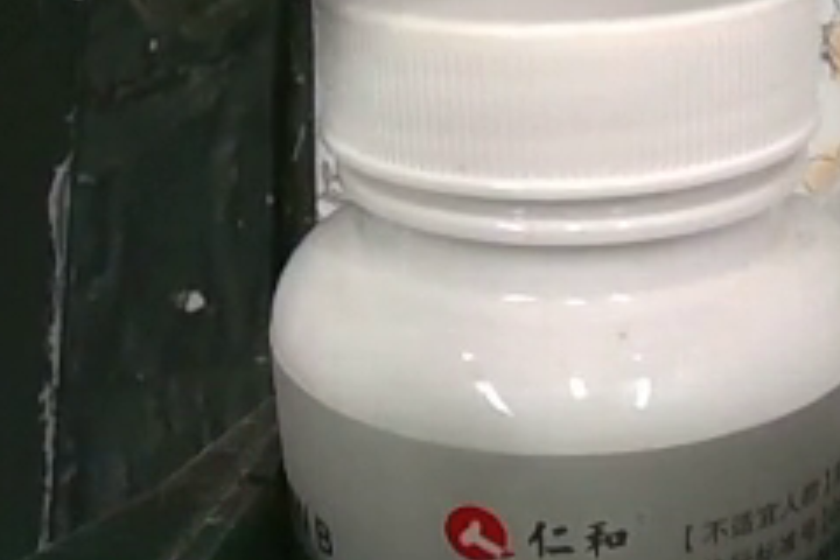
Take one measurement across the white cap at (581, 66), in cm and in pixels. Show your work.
Physical span ≈ 3.7 cm
Edge pixels: (316, 66), (817, 66)
Span in the image = 817 - 316 = 501 px
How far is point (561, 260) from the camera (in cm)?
9.7
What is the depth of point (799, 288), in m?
0.103
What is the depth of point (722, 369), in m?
0.097
